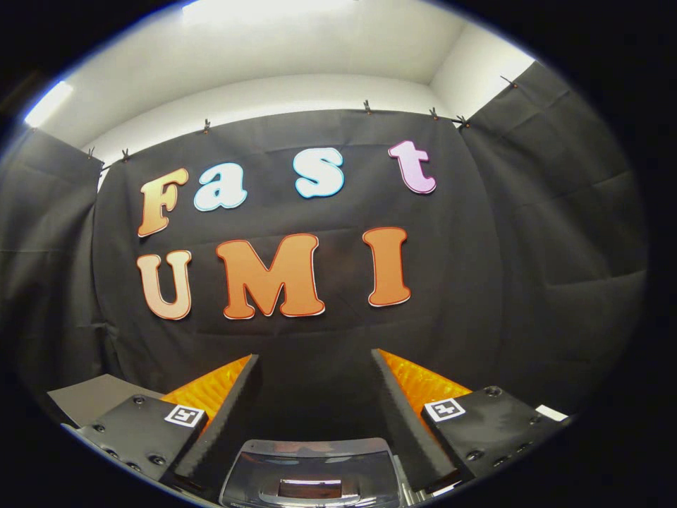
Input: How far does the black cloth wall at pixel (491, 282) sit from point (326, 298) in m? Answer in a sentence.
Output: The vector from point (326, 298) to the black cloth wall at pixel (491, 282) has a length of 0.714 m.
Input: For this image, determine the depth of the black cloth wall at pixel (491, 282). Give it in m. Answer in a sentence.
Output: Along the camera's viewing axis, the black cloth wall at pixel (491, 282) is 0.834 m out.
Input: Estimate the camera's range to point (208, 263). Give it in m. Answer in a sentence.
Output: Seen from the camera, point (208, 263) lies at a depth of 0.773 m.
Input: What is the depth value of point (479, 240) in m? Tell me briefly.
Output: The scene depth at point (479, 240) is 0.861 m.
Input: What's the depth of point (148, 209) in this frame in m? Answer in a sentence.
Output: The distance between the camera and point (148, 209) comes out to 0.795 m.
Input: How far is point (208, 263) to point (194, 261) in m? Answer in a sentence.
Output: The segment joining point (208, 263) and point (194, 261) has a length of 0.068 m.
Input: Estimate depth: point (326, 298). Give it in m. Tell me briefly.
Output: In camera coordinates, point (326, 298) has a depth of 0.779 m.
